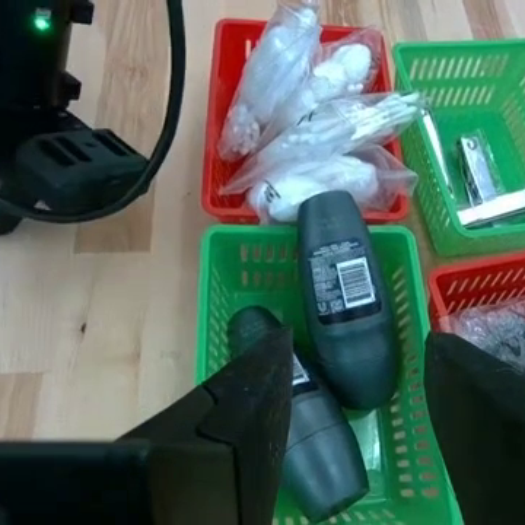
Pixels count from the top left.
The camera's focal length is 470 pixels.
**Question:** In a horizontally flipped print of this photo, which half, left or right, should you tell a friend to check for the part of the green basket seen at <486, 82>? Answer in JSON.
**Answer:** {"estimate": "left"}

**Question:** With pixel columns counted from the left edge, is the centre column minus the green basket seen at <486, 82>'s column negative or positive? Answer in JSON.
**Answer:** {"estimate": "negative"}

